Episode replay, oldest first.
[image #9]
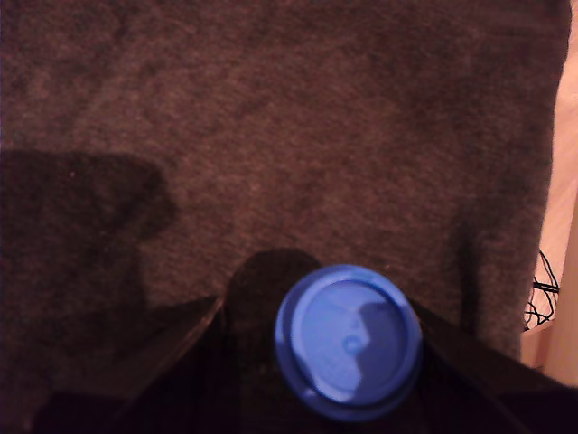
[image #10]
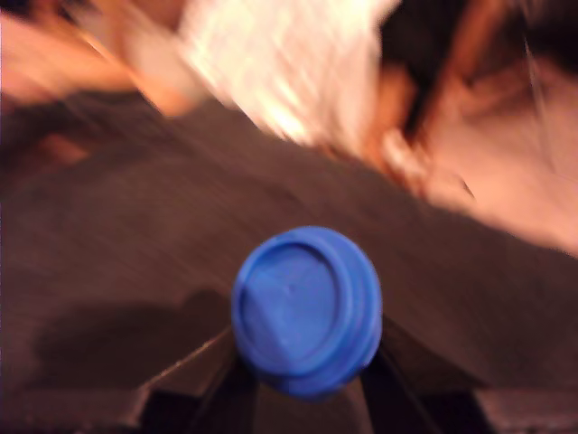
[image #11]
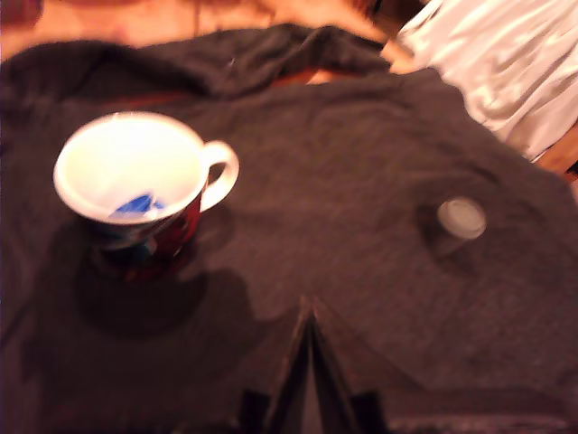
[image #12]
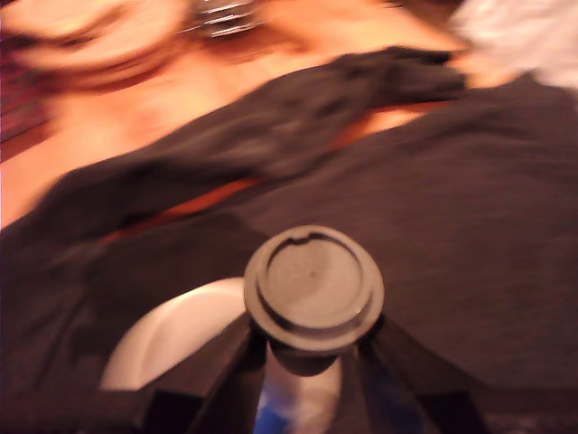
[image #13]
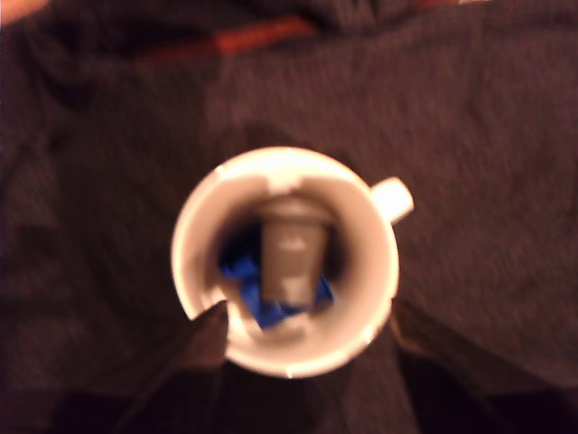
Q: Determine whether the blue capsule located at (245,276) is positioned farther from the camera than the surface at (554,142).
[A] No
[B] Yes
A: A
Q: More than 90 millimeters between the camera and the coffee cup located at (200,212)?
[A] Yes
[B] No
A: A
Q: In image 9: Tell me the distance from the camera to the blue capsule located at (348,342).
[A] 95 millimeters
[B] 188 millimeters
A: A
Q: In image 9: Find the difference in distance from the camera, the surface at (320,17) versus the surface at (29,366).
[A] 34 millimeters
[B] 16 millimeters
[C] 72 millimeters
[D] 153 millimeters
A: C
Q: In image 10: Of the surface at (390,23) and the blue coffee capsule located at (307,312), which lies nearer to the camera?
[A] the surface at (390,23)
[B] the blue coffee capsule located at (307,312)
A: B
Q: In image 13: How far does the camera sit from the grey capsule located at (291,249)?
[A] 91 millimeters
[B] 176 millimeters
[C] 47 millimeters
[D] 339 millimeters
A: B
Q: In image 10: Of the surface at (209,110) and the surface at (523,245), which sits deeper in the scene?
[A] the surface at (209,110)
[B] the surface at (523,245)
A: A
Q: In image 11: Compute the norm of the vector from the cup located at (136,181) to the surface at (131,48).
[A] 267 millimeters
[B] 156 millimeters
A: B
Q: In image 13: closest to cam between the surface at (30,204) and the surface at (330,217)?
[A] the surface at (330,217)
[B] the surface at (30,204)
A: A
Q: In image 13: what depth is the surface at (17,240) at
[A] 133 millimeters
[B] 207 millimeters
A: B
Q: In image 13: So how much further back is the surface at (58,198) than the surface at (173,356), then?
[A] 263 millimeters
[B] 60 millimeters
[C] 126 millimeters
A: C
